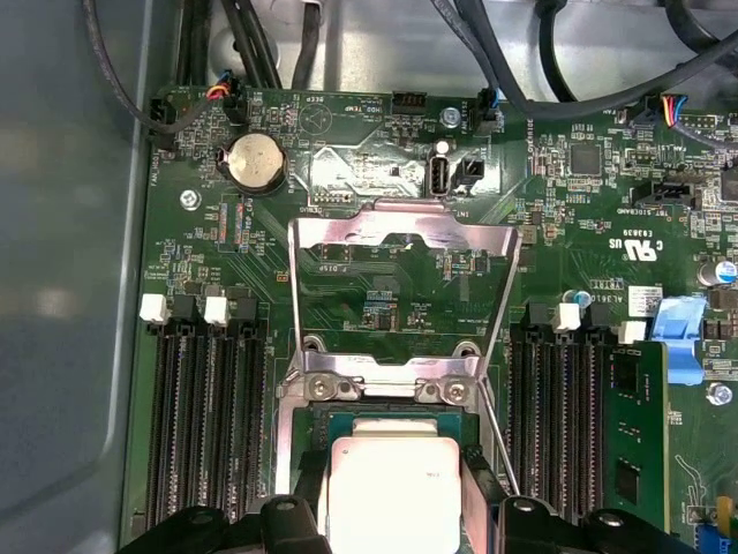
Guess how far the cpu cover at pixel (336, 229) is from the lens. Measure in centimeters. 11.8 centimeters
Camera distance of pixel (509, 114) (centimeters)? 17.2 centimeters
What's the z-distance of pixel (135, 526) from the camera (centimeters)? 15.4 centimeters
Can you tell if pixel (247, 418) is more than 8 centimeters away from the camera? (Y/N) Y
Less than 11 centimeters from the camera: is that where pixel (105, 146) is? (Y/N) N
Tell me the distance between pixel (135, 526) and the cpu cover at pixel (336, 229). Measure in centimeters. 12.6 centimeters
